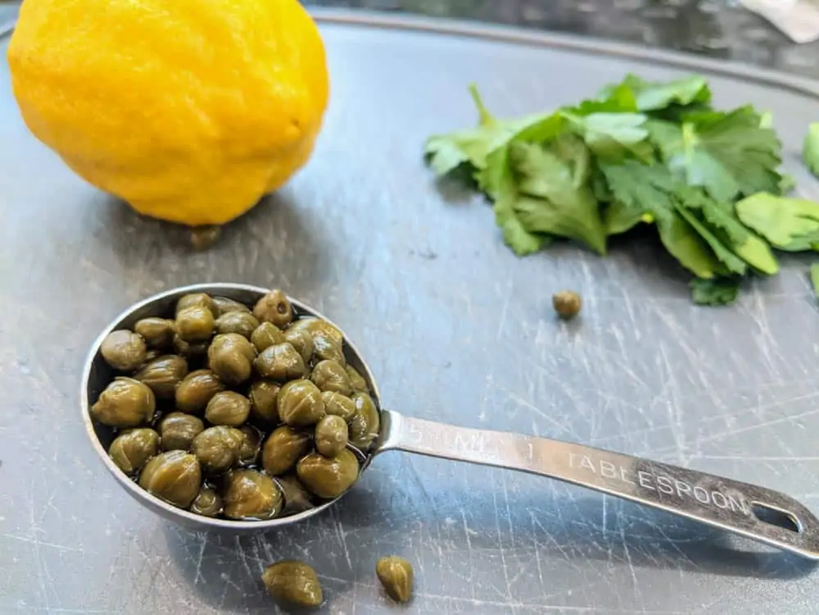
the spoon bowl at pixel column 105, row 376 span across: 5 cm
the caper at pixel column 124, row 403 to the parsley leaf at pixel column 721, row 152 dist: 13 cm
